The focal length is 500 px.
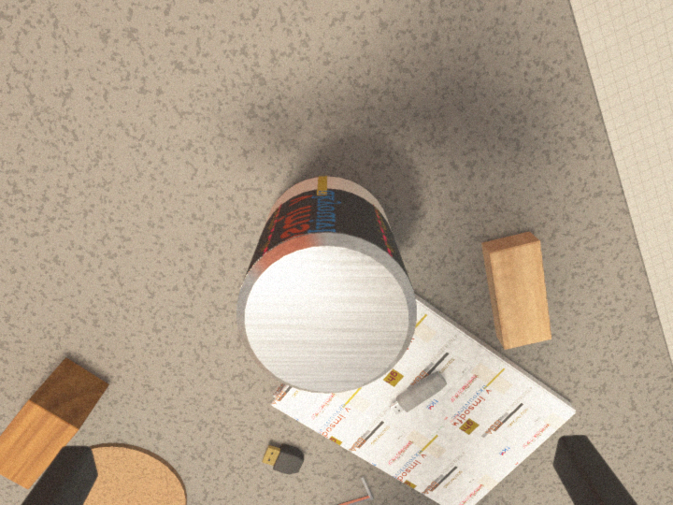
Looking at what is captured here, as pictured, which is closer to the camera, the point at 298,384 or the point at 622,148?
the point at 298,384

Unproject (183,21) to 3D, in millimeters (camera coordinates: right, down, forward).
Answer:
(-80, -120, 263)

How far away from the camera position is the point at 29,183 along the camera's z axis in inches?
11.49

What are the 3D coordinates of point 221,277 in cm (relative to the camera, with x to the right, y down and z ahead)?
(-7.2, 1.5, 31.5)

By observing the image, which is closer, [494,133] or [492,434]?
[494,133]

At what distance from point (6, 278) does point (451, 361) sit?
285mm

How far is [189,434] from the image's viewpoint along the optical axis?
35.7 centimetres

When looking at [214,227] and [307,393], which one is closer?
[214,227]

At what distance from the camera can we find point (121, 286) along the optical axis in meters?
0.32

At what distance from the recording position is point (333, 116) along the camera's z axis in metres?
0.28

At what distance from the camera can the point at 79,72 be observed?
0.27m

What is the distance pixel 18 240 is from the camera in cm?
30.4

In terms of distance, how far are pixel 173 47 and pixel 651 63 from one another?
3.152ft

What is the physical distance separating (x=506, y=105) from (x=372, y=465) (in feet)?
0.86

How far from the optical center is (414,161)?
291 millimetres

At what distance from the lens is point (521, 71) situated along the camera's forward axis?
27.4cm

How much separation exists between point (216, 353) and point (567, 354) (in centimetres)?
23.5

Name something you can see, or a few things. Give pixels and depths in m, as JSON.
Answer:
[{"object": "book", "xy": [448, 425], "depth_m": 0.345}, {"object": "block", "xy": [517, 289], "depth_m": 0.301}, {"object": "can", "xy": [326, 290], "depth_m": 0.198}, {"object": "plug", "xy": [419, 393], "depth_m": 0.325}, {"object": "coaster", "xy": [134, 478], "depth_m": 0.366}, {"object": "hex key", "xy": [362, 498], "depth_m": 0.378}]
